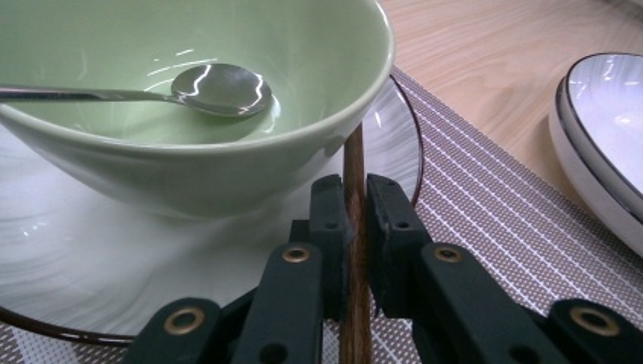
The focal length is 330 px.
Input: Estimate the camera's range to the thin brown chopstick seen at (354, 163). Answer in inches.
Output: About 3.9 inches.
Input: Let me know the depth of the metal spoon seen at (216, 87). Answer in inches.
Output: About 5.7 inches.
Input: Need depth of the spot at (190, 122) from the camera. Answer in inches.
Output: About 5.9 inches.
